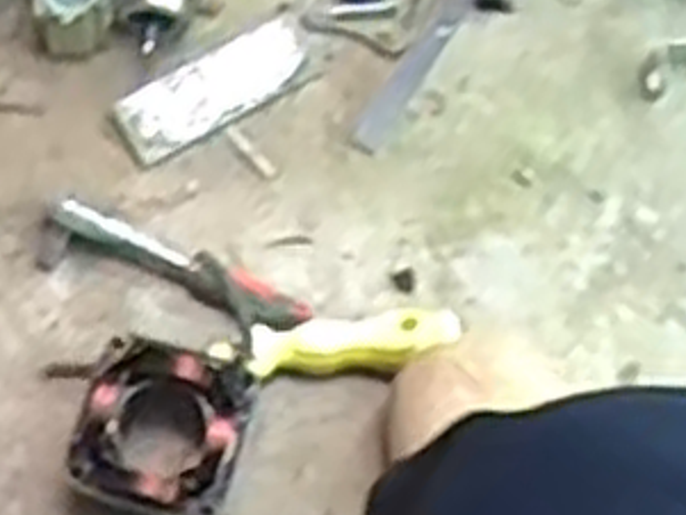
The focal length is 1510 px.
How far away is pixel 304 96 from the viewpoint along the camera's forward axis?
829 mm

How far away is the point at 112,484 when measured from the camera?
706 millimetres

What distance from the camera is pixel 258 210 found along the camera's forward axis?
2.627 feet

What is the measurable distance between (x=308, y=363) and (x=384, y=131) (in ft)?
0.46

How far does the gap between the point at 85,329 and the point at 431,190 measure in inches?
7.79

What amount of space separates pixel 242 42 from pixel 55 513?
0.27 meters

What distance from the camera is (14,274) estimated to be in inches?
30.67

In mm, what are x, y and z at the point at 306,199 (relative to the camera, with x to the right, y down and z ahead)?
(-20, -31, 805)

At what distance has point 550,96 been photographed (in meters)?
0.83

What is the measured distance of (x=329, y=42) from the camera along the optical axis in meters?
0.83

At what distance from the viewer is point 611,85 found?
32.79 inches

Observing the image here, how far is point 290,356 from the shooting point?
763mm

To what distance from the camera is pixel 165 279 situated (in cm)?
78.5

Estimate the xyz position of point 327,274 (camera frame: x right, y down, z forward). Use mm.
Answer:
(-8, 9, 788)

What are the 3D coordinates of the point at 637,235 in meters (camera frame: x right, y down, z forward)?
(0.153, -0.011, 0.813)

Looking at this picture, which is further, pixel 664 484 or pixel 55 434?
pixel 55 434

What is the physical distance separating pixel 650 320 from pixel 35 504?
330mm

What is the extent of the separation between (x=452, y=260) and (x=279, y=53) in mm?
144

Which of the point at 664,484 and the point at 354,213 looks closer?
the point at 664,484

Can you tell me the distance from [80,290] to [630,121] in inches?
12.15
